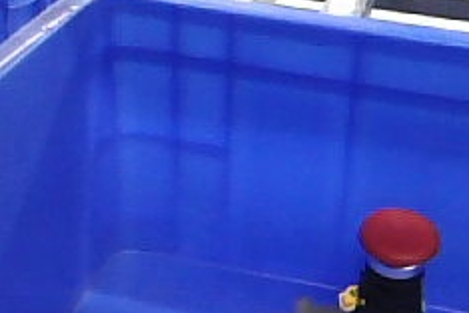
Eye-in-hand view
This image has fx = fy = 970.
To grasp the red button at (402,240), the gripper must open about 4 centimeters.
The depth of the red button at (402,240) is 45 centimeters.
